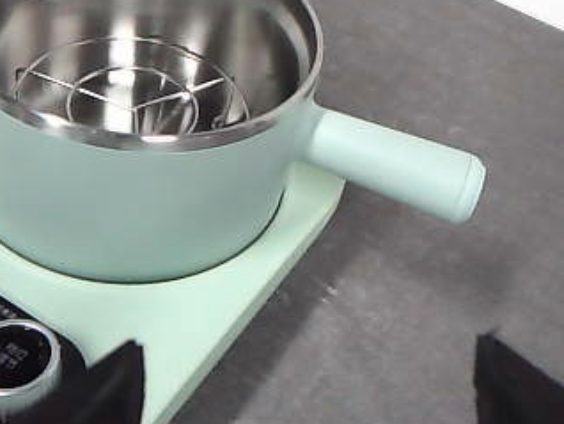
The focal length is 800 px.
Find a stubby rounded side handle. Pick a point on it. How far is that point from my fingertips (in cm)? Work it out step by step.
Where the fingertips would meet: pixel (315, 364), depth: about 12.3 cm
Stubby rounded side handle: pixel (430, 176), depth: about 33.9 cm
Ahead = object depth - fingertip depth = 33.9 - 12.3 = 21.6 cm
Right of the fingertips: about 5.1 cm
Down from the fingertips: about -2.8 cm
Total distance = sqrt(ahead^2 + right^2 + down^2) = sqrt(21.6^2 + 5.1^2 + (-2.8)^2) = 22.4 cm
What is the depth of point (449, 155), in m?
0.345
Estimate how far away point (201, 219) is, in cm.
32.8
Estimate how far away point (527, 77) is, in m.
0.628
